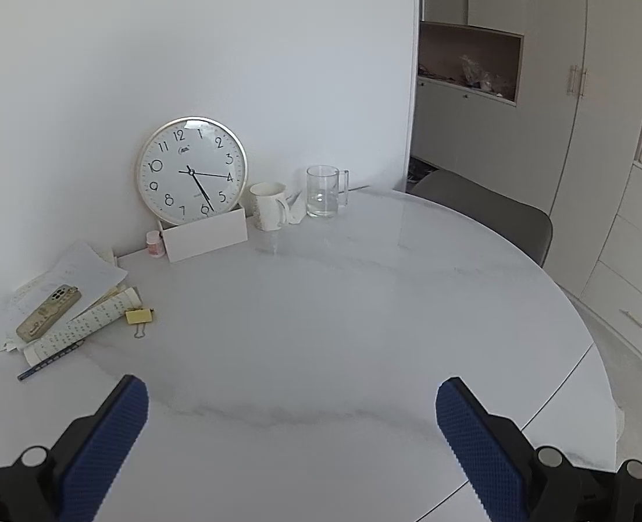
Input: depth check: point [374, 511] beyond point [109, 269]? (Y/N)
Output: N
Input: Which object lies further away from the lens, point [442, 448] or point [252, 123]? Reply in plain English.
Output: When point [442, 448] and point [252, 123] are compared by camera distance, the farther is point [252, 123].
Input: Please identify which of point [232, 338] and point [130, 192] is nearest the camera. Reply in plain English.
Output: From the camera's viewpoint, the closer of point [232, 338] and point [130, 192] is point [232, 338].
Input: How far back from the lens is point [60, 411]? Use cm. Reply in plain English.
Output: Point [60, 411] lies at roughly 42.4 cm from the camera.
